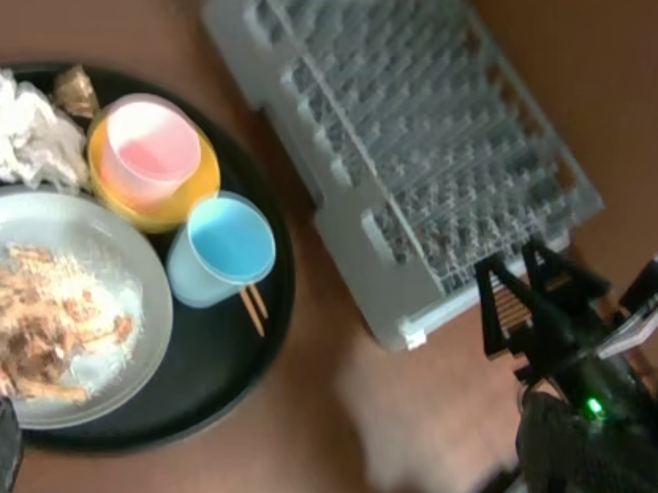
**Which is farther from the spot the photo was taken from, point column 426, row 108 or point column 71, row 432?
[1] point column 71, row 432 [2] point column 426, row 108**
[2]

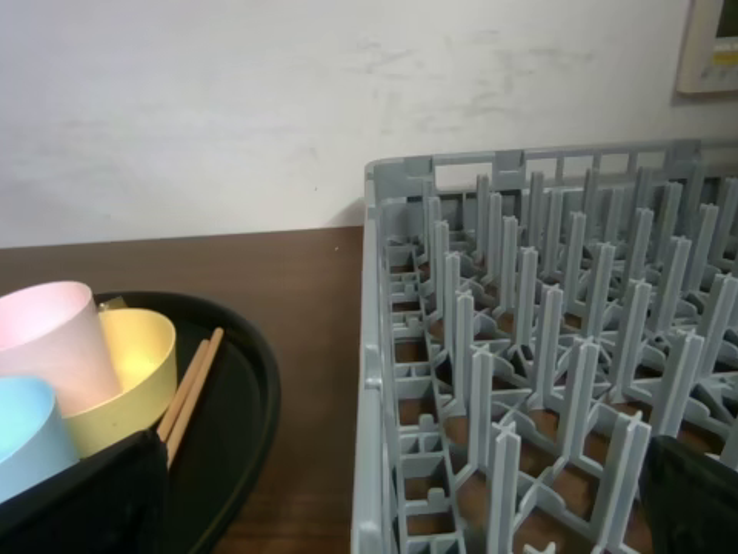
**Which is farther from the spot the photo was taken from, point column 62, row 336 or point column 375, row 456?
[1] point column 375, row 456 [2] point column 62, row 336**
[2]

